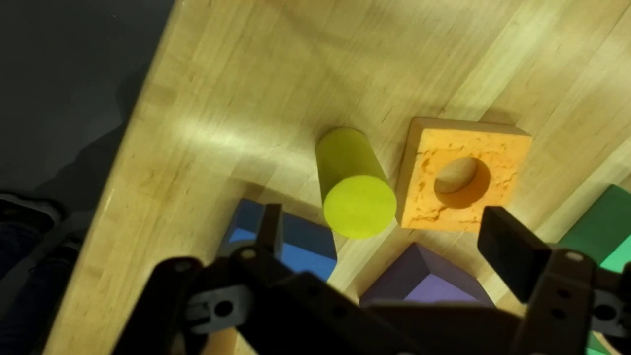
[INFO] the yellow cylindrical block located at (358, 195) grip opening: 3.5 cm
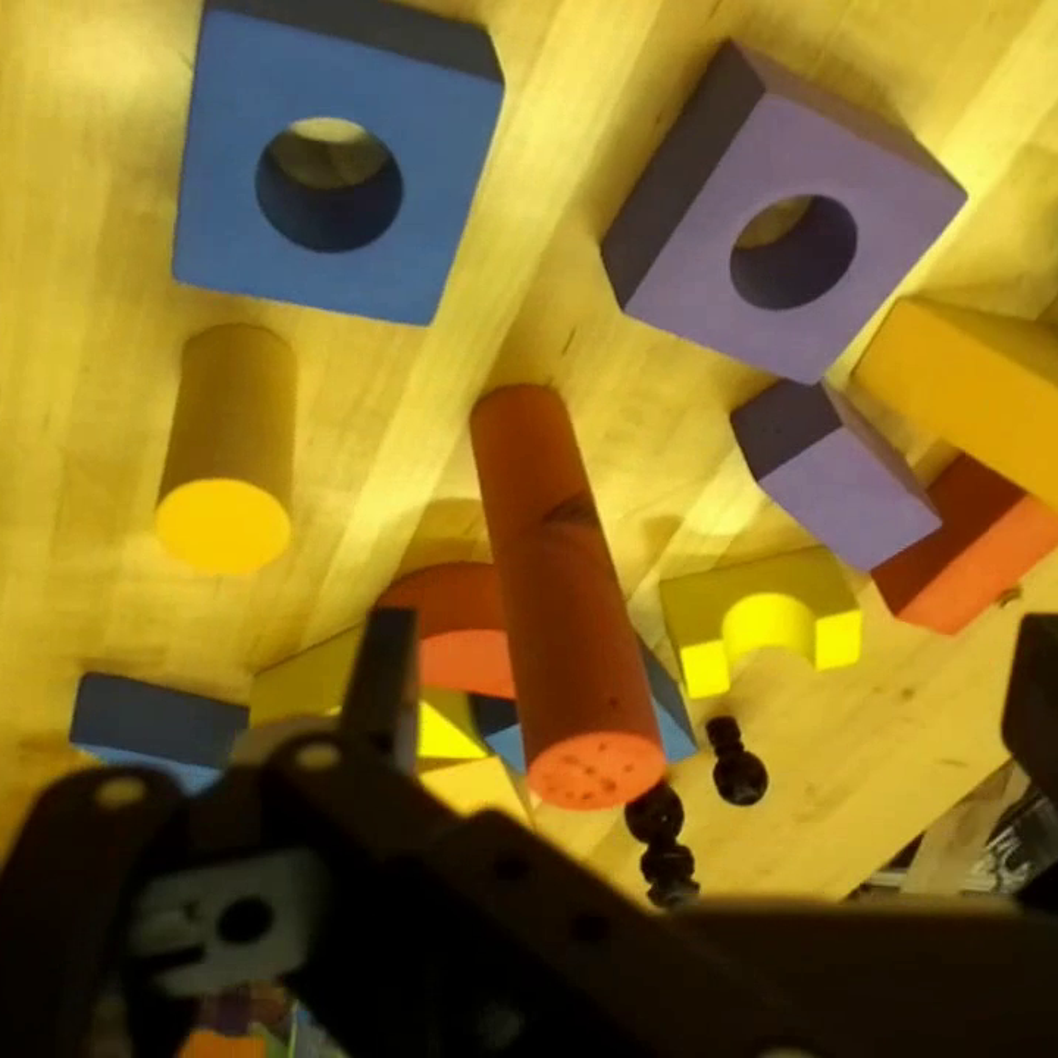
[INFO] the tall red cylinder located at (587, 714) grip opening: 3.5 cm
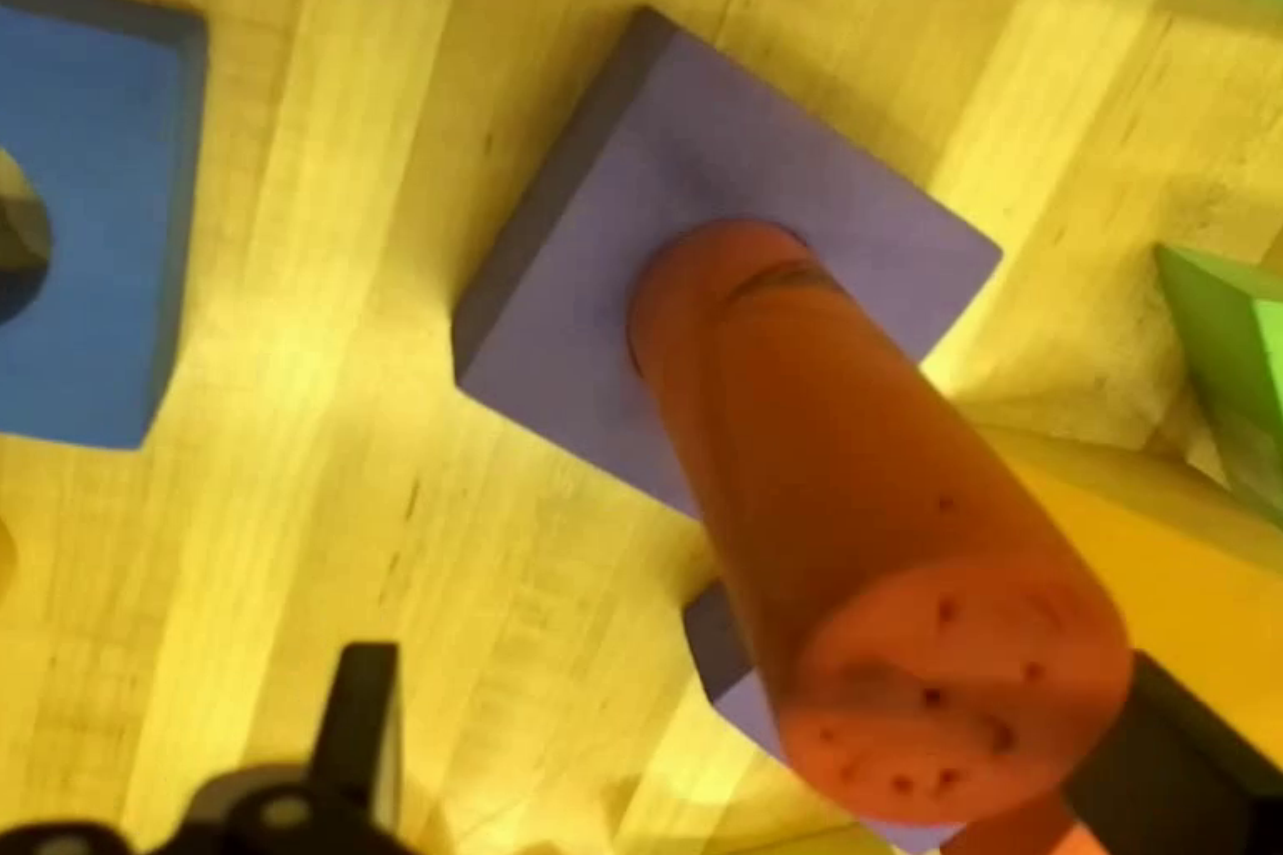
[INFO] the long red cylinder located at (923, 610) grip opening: 3.5 cm
